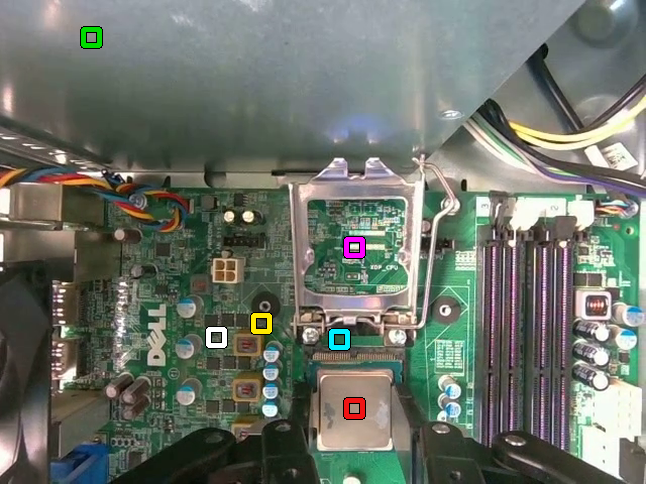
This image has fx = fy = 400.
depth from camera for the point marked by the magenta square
About 6.5 inches.
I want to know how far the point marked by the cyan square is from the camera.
About 6.5 inches.
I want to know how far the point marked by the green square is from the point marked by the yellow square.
Just about 4.8 inches.
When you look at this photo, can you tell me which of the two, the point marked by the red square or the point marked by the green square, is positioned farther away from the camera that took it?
The point marked by the red square is deeper.
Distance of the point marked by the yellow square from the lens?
Roughly 6.6 inches from the viewpoint.
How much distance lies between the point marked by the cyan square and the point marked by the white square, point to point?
I'd say 2.0 inches.
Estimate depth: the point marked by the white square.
Around 6.6 inches.
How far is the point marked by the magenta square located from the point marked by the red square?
Around 2.5 inches, point to point.
